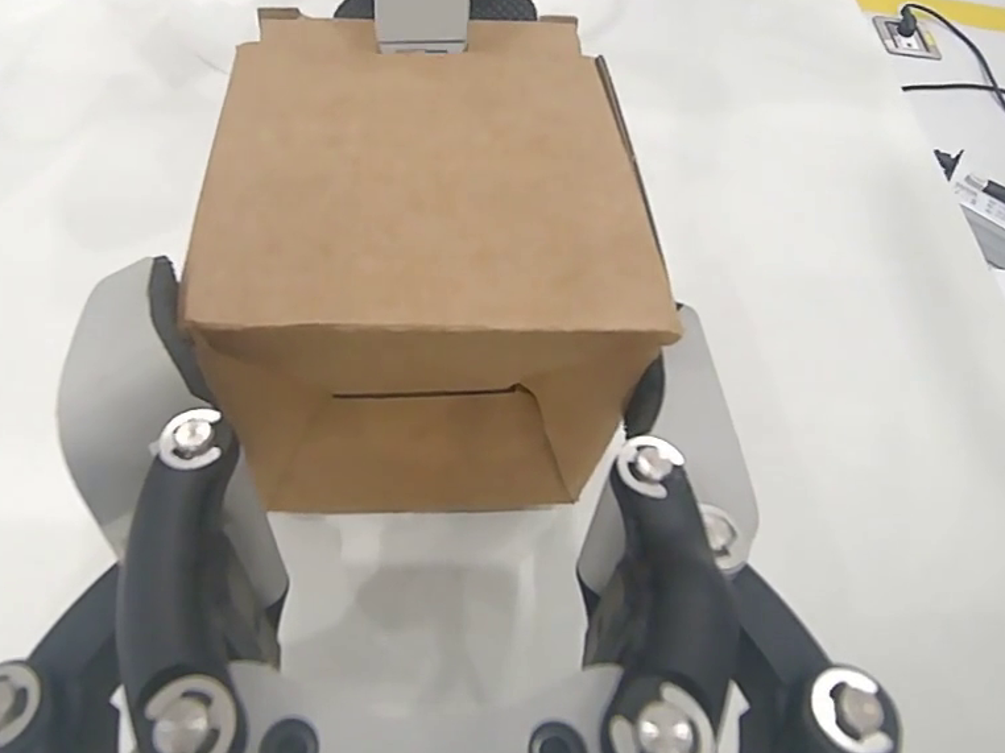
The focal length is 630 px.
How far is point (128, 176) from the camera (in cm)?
22.1
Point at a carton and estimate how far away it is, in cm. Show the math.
Location: (414, 220)
Edge pixels: (185, 263), (665, 263)
Size in the image = 665 - 185 = 480 px
Physical size: about 8.4 cm
Depth = focal length * physical size / size in the image = 630 * 8.4 / 480 = 11.0 cm
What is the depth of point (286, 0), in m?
0.28
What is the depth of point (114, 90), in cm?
24.3
